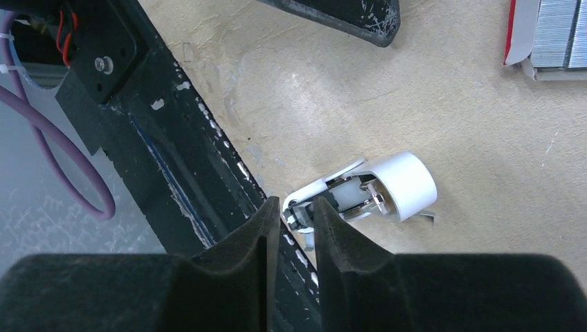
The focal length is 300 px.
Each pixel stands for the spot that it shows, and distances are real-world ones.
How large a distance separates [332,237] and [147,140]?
0.200m

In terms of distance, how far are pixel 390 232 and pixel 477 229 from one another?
45 millimetres

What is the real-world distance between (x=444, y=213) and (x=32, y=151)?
0.385m

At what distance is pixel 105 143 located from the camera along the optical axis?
257 mm

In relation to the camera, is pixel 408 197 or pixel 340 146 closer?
pixel 408 197

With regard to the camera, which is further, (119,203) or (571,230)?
(119,203)

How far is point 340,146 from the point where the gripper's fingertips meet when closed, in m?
0.048

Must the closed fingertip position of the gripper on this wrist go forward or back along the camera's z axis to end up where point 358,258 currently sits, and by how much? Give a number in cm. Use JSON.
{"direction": "back", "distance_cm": 7.7}

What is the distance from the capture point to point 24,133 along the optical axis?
0.307 m

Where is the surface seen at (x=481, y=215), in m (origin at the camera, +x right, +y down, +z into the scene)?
(0.094, 0.023, 0.154)

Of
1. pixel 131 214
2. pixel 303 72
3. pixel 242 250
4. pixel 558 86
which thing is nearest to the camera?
pixel 242 250

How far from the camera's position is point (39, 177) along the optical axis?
1.029 feet

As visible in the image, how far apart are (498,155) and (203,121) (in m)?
0.181

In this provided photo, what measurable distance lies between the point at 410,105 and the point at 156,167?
0.192 metres

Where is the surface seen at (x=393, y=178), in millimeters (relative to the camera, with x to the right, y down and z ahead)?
(43, 4, 136)

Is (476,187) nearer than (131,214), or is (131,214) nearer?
(476,187)

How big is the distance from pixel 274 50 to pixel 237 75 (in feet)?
0.102

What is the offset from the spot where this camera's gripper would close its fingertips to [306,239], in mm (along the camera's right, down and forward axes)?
(6, 31, 51)

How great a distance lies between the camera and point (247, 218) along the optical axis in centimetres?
21.4

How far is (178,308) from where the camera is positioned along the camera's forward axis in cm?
3.2

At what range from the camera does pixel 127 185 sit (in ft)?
0.837

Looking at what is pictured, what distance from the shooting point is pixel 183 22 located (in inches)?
8.12

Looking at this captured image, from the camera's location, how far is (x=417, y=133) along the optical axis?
15.8 centimetres

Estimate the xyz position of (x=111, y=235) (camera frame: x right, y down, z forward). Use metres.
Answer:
(-0.178, 0.061, 0.283)

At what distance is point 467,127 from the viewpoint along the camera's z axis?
0.148m

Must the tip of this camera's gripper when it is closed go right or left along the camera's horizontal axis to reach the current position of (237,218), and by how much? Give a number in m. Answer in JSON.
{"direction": "left", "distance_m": 0.043}

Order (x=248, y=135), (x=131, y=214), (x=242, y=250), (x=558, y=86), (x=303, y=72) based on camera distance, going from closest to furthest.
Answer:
1. (x=242, y=250)
2. (x=558, y=86)
3. (x=303, y=72)
4. (x=248, y=135)
5. (x=131, y=214)
